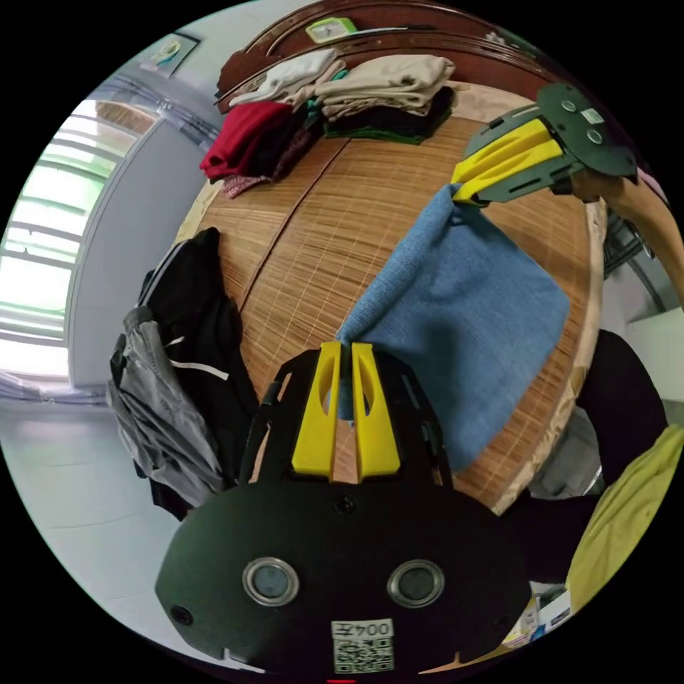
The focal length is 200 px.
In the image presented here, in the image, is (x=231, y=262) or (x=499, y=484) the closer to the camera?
(x=499, y=484)

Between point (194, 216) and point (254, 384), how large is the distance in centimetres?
118.2

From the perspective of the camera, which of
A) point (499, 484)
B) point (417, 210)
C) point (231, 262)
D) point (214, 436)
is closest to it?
point (499, 484)

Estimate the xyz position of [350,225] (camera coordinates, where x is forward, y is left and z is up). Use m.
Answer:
(0.464, -0.018, 0.317)

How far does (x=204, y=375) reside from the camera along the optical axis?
0.50 m

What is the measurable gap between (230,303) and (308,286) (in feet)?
0.94

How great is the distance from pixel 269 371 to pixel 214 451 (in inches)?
11.56

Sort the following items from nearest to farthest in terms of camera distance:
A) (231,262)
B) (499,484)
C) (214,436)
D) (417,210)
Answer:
(499,484) → (417,210) → (214,436) → (231,262)

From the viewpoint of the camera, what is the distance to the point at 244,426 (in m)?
0.49

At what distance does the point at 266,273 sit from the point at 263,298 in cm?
8.2

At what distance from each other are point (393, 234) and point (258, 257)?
422 millimetres

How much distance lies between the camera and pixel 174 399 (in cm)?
43.2

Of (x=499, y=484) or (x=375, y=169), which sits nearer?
(x=499, y=484)

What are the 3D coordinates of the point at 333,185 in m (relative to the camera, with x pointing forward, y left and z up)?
(0.498, 0.031, 0.499)

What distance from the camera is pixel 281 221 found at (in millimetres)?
552

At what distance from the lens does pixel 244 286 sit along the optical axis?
1.933ft

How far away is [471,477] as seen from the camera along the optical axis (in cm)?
30.8

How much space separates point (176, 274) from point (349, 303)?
60.3 cm

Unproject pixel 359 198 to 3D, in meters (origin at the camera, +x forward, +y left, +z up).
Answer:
(0.462, -0.044, 0.411)

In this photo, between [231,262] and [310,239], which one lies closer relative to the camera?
[310,239]

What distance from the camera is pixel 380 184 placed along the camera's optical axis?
0.44m

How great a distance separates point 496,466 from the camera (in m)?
0.29

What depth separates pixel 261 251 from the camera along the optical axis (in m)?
0.57
